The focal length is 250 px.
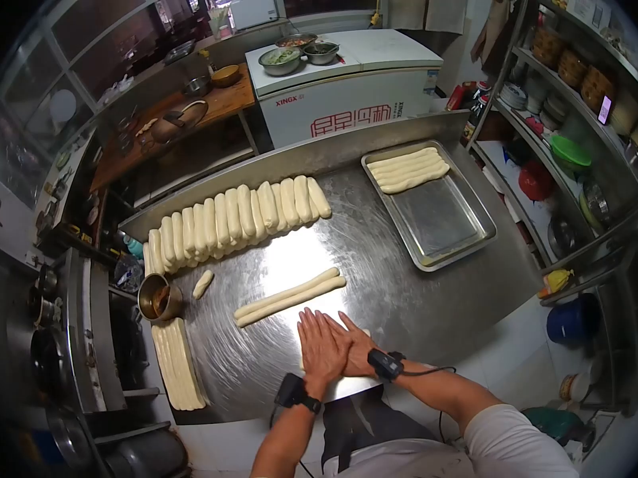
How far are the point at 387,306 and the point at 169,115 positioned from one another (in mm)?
1441

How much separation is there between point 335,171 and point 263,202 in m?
0.249

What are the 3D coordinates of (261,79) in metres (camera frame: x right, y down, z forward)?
(-0.293, -0.784, 1.001)

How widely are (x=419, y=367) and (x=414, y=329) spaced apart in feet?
0.480

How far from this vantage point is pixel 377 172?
70.3cm

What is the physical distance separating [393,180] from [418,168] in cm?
10.1

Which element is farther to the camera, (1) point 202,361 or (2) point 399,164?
(2) point 399,164

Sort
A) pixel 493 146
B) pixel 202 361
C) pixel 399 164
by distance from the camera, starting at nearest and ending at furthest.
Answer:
pixel 202 361 < pixel 399 164 < pixel 493 146

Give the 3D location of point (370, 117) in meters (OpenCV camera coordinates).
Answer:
(0.308, -0.746, 1.339)

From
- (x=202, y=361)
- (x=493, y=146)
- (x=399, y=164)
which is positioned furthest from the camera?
(x=493, y=146)

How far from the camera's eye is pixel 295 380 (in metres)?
0.406

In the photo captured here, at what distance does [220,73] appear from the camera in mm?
1119

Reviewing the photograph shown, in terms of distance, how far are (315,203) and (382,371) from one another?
17.96 inches

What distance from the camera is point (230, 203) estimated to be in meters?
0.626

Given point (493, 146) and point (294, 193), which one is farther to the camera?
point (493, 146)

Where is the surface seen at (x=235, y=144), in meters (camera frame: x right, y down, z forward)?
(-0.529, -0.596, 1.404)

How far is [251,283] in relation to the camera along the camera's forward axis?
622 millimetres

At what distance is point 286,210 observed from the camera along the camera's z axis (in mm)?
649

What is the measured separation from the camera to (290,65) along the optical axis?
962 mm

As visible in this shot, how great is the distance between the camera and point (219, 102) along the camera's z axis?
108.5 cm

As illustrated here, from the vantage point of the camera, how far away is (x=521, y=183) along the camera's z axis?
133.5 centimetres

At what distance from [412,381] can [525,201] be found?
1.741 meters
